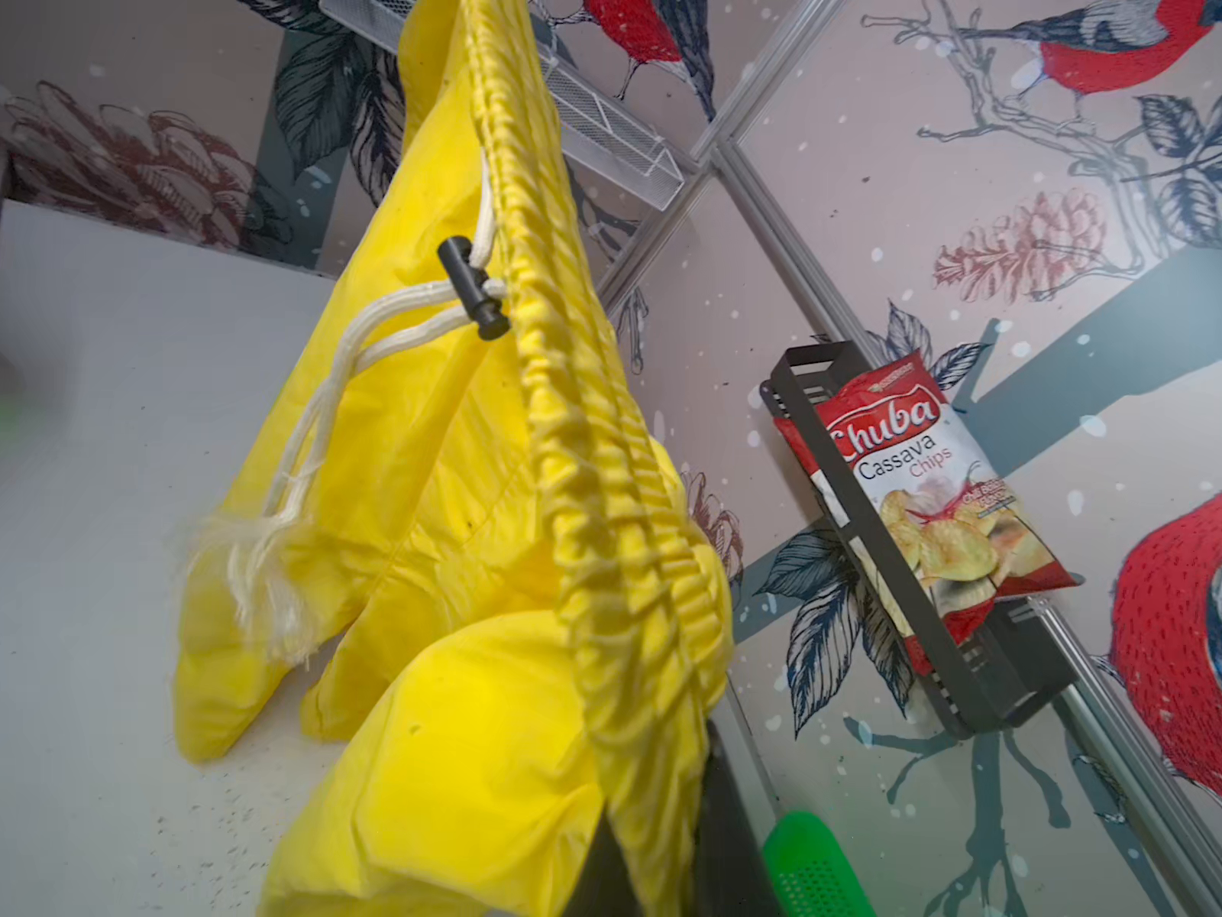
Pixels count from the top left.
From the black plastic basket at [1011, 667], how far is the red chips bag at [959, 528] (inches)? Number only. 5.4
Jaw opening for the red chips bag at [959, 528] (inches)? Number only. 4.6
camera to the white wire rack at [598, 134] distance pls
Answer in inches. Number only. 27.5
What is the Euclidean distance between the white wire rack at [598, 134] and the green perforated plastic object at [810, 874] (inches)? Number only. 35.6
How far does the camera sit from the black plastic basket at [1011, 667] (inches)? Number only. 19.9
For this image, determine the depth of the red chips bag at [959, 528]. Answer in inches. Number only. 19.9
